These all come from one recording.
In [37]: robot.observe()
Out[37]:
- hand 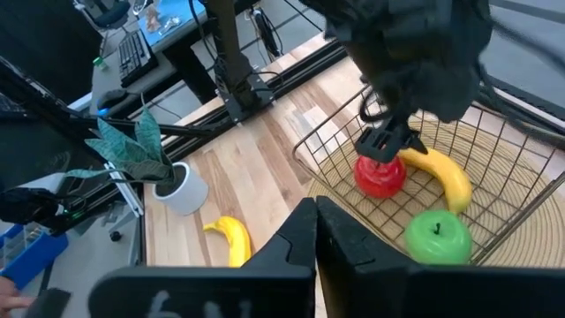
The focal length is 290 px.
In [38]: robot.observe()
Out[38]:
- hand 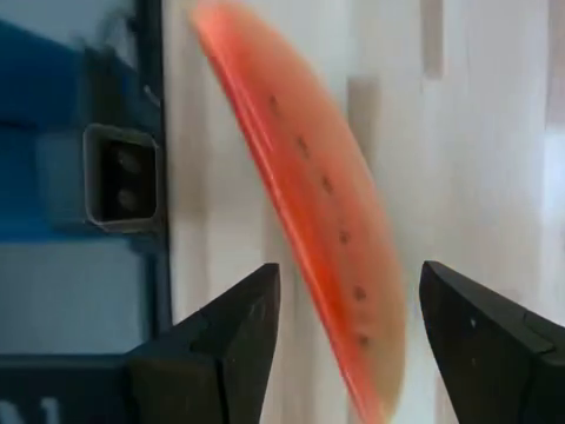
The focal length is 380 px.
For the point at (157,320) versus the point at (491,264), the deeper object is the point at (157,320).
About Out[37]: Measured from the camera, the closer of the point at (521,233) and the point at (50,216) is the point at (521,233).
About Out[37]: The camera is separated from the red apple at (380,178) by 17.3 inches.
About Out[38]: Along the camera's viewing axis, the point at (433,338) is 3.8 inches out.
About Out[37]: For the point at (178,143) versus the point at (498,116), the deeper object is the point at (178,143).
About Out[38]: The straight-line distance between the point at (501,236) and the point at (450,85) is 3.1 inches.
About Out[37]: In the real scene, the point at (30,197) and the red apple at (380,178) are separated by 34.1 inches, point to point.
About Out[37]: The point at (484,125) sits 19.6 inches from the camera.
